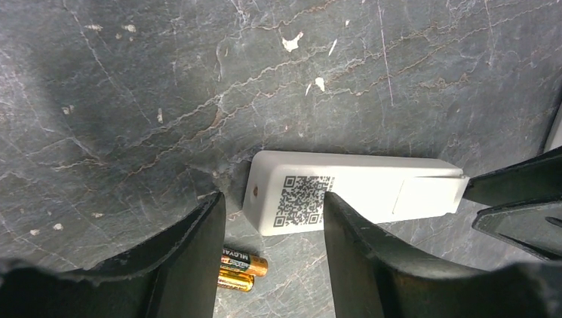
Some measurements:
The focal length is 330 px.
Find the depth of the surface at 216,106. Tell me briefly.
Estimated at 5.3 inches.
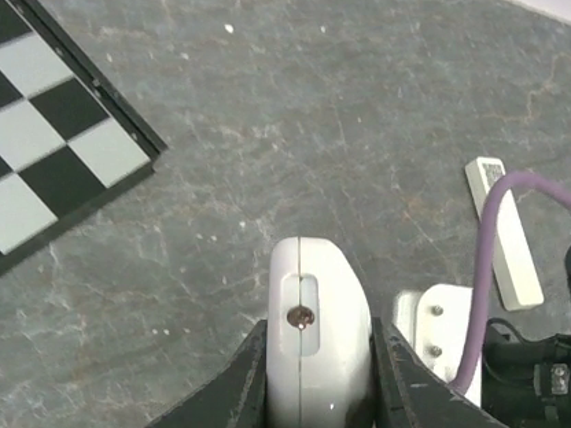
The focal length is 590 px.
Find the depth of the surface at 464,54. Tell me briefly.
Estimated at 25.7 inches.
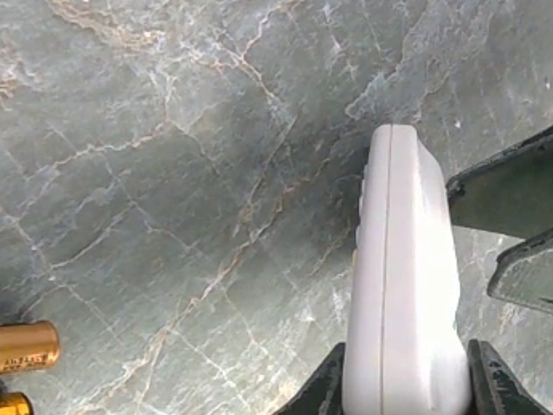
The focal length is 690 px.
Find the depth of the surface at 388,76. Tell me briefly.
Estimated at 8.5 inches.
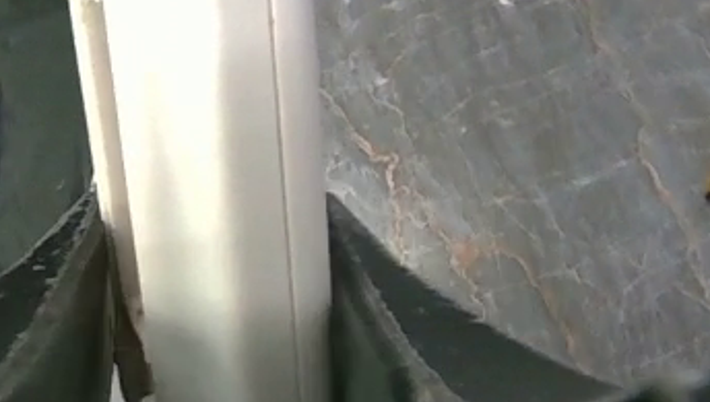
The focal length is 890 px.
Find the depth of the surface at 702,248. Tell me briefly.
Estimated at 12.6 inches.
